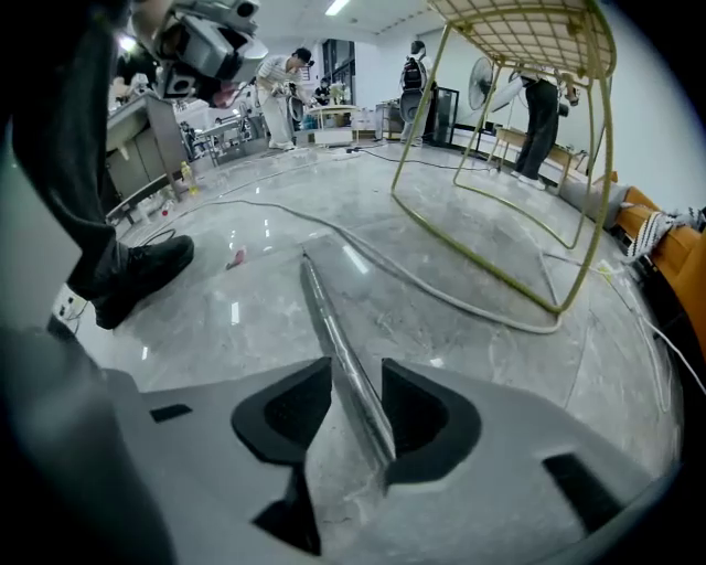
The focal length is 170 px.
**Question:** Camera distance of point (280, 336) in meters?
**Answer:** 0.167

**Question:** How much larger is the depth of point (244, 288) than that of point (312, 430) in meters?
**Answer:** 0.143

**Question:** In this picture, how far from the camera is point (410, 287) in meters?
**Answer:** 0.207

